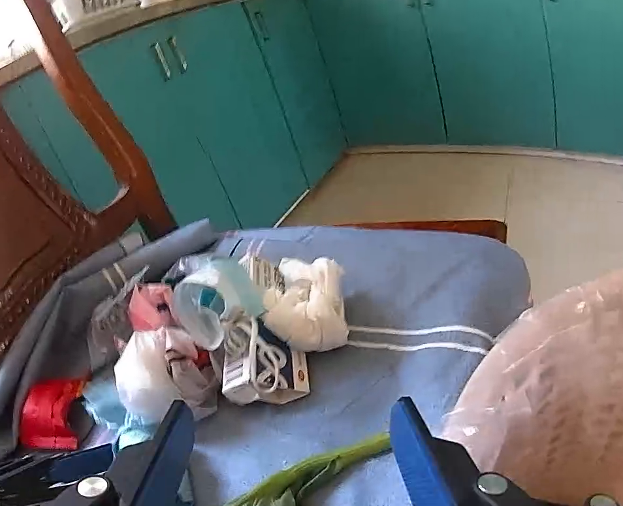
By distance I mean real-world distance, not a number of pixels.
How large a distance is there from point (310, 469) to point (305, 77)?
1397mm

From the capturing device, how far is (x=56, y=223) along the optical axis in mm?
374

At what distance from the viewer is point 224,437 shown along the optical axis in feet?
0.779

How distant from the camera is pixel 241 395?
238mm

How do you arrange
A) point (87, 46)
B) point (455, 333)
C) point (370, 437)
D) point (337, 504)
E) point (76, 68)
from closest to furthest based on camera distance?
point (337, 504) < point (370, 437) < point (455, 333) < point (76, 68) < point (87, 46)

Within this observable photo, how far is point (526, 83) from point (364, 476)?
141.9cm

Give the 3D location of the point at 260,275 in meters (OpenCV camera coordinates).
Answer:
(-0.038, 0.017, 0.297)

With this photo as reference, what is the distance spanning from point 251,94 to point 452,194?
0.699m

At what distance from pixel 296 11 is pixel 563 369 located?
1.484 m

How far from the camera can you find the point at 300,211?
1.396 metres

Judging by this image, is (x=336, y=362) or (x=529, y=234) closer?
(x=336, y=362)

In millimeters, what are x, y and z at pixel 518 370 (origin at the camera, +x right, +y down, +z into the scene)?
(99, 53, 167)

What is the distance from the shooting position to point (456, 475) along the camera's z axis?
74 millimetres

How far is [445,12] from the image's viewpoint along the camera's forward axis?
1.148 m

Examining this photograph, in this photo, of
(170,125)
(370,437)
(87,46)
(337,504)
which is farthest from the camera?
(170,125)

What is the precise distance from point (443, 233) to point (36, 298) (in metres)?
0.400

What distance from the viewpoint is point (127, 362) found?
9.29 inches

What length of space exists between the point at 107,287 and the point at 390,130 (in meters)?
1.388

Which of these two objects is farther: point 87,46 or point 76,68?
point 87,46

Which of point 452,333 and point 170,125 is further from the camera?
point 170,125

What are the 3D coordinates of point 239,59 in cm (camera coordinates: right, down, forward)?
(-20.3, -57.4, 107.5)

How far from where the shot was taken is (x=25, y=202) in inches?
13.68

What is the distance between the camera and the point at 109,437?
0.856ft
